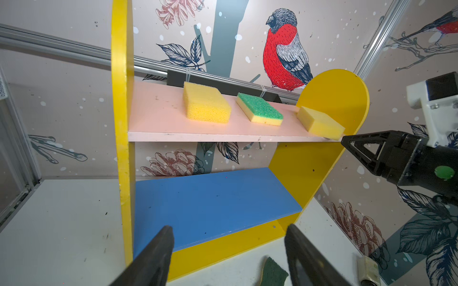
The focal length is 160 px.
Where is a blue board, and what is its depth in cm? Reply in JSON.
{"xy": [210, 206], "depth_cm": 45.3}
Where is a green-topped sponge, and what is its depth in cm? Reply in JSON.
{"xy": [260, 111], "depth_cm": 31.6}
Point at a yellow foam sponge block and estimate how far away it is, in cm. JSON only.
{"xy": [318, 123], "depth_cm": 34.6}
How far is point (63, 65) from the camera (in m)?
0.45
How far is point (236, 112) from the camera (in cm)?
33.6
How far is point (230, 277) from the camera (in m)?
0.45
